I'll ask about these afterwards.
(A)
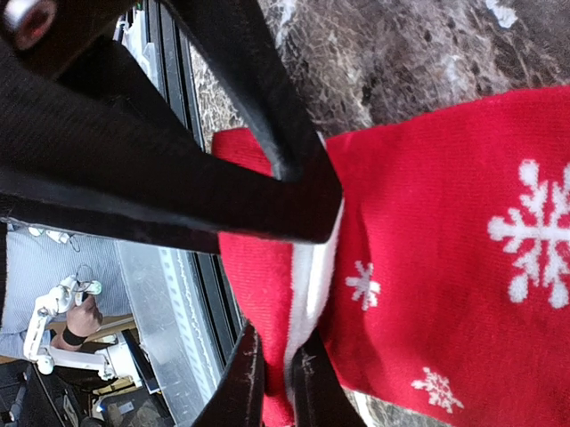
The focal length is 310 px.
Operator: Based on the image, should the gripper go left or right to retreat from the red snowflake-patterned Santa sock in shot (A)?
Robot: left
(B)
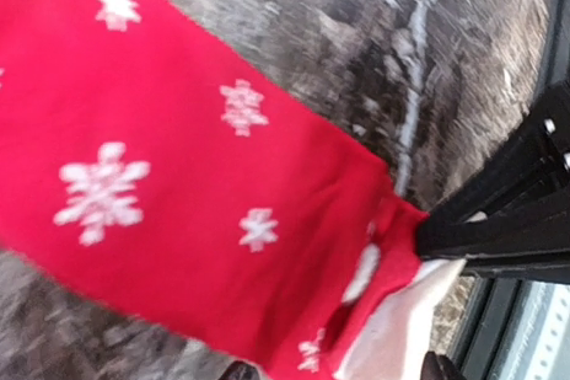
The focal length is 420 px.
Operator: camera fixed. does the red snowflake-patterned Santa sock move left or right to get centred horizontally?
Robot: right
